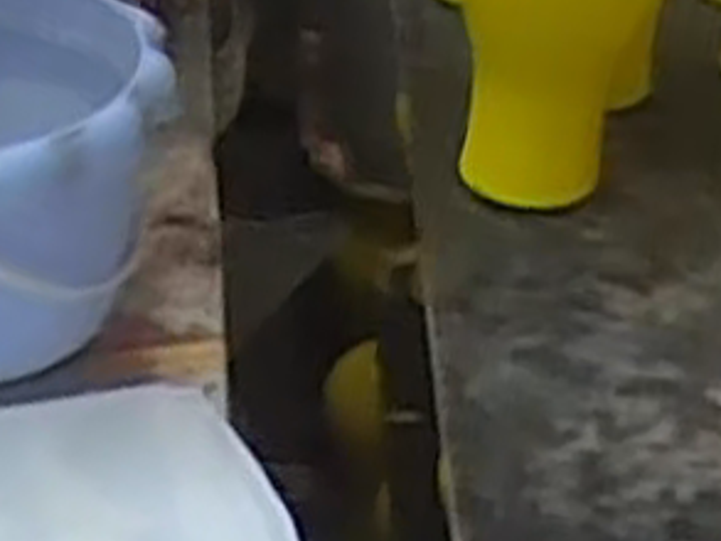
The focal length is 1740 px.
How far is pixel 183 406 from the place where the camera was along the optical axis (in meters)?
0.64

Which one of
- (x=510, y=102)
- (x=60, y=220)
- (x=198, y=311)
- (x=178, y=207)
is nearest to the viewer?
(x=60, y=220)

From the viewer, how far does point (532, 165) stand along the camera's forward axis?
1.04m

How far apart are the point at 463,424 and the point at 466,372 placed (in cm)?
3.7

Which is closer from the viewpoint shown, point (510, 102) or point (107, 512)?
point (107, 512)

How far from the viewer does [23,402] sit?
25.06 inches

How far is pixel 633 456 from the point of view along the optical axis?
2.465ft

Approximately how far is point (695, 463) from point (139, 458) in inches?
10.12

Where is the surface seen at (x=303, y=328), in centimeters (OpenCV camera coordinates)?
(-4.5, 4.5, 137.4)

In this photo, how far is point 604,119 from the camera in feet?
3.33

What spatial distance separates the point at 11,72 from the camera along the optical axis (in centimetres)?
67.6

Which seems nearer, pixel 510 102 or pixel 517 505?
pixel 517 505

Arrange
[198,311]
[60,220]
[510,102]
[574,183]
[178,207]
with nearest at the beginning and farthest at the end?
[60,220]
[198,311]
[178,207]
[510,102]
[574,183]

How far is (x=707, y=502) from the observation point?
28.50 inches

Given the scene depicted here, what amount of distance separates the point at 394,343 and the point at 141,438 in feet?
2.54

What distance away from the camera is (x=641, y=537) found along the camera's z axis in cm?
70.8

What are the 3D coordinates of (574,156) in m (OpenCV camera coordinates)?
(0.124, -0.066, 1.041)

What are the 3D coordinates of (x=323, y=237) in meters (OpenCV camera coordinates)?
(-0.023, -0.021, 1.089)

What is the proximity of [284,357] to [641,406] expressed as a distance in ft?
2.15

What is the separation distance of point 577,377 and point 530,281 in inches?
3.17

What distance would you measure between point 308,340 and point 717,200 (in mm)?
494

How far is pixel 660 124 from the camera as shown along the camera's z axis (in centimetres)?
104.7
